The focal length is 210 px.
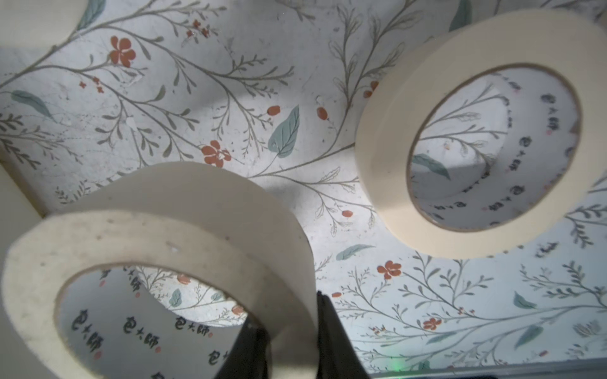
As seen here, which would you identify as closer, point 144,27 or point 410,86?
point 410,86

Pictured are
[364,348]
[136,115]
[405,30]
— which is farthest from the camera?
[364,348]

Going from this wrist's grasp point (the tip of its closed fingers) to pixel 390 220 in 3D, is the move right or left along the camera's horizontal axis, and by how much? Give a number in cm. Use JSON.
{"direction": "right", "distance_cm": 5.4}

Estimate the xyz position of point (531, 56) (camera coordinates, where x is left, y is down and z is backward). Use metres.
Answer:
(-0.103, -0.053, -0.093)

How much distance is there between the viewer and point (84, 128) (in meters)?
0.144

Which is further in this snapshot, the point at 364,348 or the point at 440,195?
the point at 364,348

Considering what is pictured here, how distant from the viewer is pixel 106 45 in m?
0.126

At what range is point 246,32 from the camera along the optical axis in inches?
4.77

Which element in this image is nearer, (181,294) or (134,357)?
(134,357)

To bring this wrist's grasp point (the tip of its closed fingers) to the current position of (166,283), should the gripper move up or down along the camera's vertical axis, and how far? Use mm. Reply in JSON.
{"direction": "down", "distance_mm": 31}

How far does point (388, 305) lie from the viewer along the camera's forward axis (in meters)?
0.194

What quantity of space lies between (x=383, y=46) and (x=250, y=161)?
0.105 m

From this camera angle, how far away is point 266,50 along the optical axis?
0.124 meters

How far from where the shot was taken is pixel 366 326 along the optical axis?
20.5 centimetres

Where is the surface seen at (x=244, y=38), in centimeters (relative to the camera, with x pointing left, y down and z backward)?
(2.9, -8.0, -12.3)

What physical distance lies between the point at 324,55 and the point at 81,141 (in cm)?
17.2

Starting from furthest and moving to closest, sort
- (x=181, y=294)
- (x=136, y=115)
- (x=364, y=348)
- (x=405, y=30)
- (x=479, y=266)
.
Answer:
(x=364, y=348) → (x=181, y=294) → (x=479, y=266) → (x=136, y=115) → (x=405, y=30)

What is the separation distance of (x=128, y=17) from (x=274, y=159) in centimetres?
11.1

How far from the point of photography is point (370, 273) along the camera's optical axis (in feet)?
0.594

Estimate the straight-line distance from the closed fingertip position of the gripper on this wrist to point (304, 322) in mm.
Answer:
32

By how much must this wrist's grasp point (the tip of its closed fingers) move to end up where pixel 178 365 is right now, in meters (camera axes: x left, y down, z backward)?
(0.055, 0.027, -0.003)

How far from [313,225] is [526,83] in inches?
5.65

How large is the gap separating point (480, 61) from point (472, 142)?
2.49 inches

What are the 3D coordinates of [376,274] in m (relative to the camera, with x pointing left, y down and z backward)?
(-0.069, 0.070, -0.181)

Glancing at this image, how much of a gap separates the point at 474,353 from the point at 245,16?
1.104 feet

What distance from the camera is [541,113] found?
0.386 feet

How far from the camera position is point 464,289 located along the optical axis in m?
0.185
